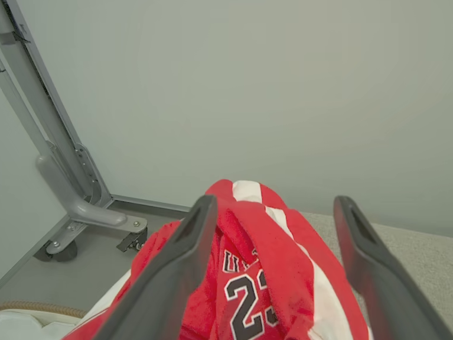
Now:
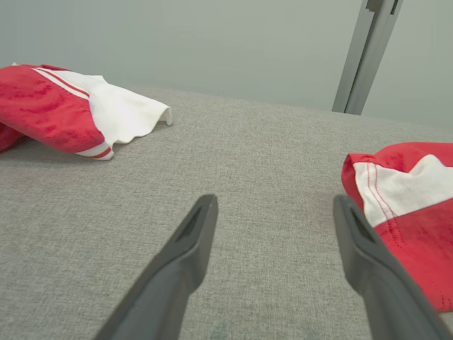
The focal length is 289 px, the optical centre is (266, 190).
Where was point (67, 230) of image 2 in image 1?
out of view
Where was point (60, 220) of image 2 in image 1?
out of view
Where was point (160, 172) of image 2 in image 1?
out of view
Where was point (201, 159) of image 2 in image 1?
out of view
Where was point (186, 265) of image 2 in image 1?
on the gripper
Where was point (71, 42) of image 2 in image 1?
[223, 122]
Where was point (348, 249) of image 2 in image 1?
on the gripper
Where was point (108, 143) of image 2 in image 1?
out of view
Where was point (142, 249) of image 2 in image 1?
out of view
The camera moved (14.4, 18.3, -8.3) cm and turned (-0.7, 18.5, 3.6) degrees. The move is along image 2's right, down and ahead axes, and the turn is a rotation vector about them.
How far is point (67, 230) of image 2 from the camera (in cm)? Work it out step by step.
Same point in image 1: out of view, so can't triangulate
Depth by eye ≈ 18.2 cm
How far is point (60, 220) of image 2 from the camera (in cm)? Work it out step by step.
Same point in image 1: out of view, so can't triangulate
Depth by eye ≈ 18.7 cm
